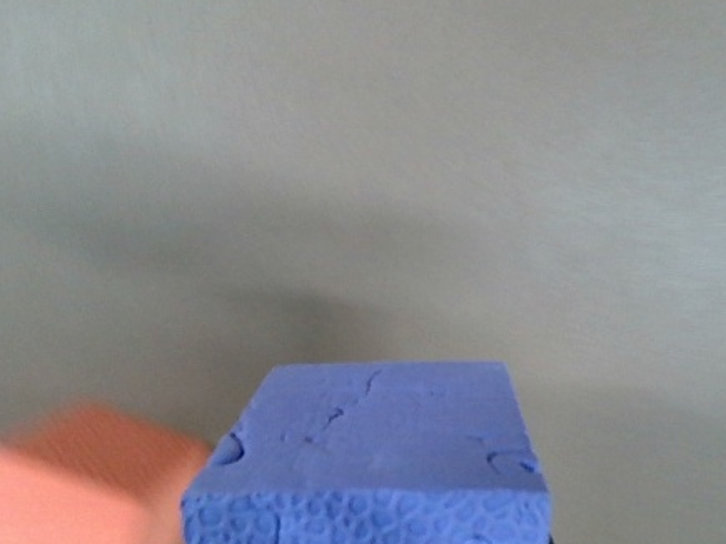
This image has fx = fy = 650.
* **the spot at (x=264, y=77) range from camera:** 10.5 in
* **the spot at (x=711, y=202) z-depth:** 9.5 in
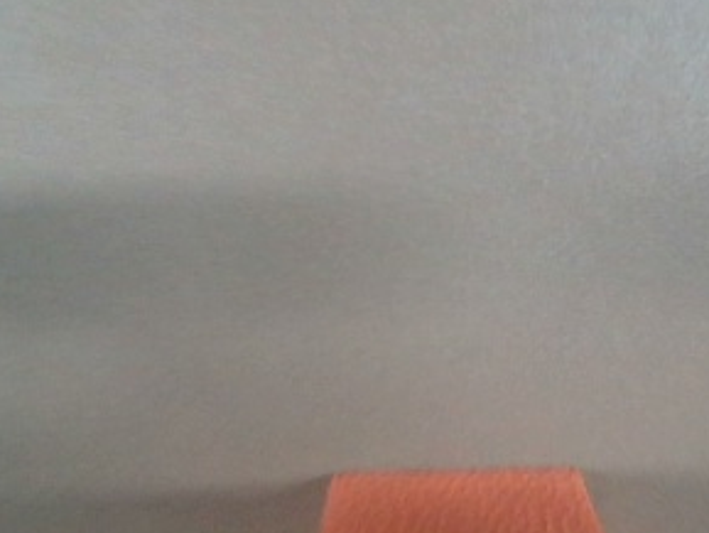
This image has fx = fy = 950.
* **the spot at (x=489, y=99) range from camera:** 8.3 in
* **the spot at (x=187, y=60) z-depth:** 8.5 in
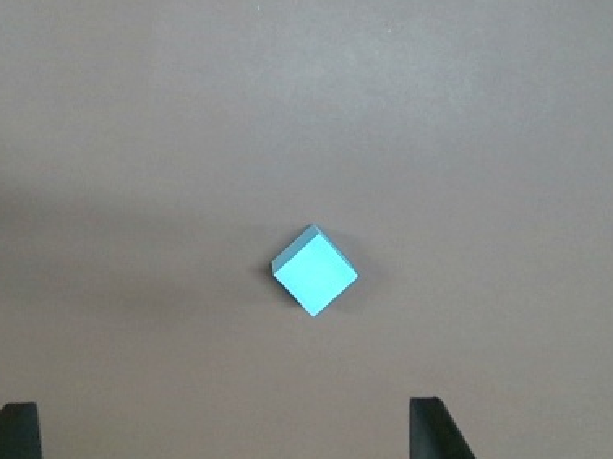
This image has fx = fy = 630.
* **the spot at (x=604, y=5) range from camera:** 25.7 in
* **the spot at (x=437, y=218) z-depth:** 26.7 in
